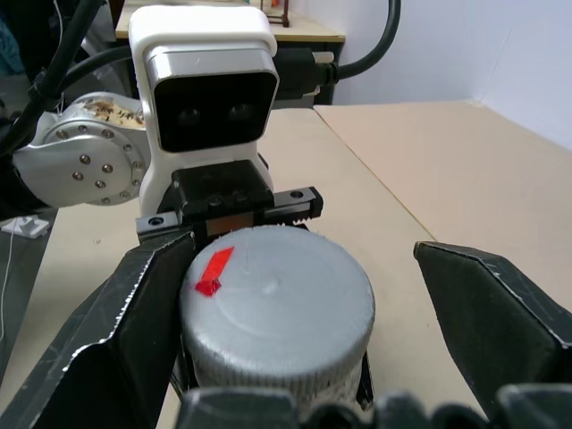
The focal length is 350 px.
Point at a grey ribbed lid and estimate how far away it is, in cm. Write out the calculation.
Pixel: (287, 322)
Edge pixels: (180, 298), (374, 317)
Size in pixels = sqrt((374 - 180)^2 + (317 - 298)^2) = 195 px
True size: about 4.6 cm
Distance from the camera = focal length * true size / size in pixels = 350 * 4.6 / 195 = 8.3 cm
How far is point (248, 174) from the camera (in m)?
0.146
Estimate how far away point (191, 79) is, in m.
0.105
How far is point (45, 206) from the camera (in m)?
0.215
